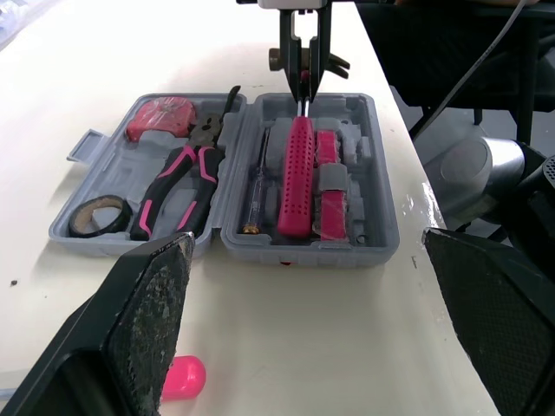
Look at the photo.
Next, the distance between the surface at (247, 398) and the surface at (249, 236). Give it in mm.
95 millimetres
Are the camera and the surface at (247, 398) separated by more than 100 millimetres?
yes
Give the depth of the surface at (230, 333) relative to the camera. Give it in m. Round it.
0.20 metres
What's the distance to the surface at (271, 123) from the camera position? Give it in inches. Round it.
13 inches
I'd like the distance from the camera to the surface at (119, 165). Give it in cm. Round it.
30 centimetres
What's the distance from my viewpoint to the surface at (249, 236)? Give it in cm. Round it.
23 centimetres
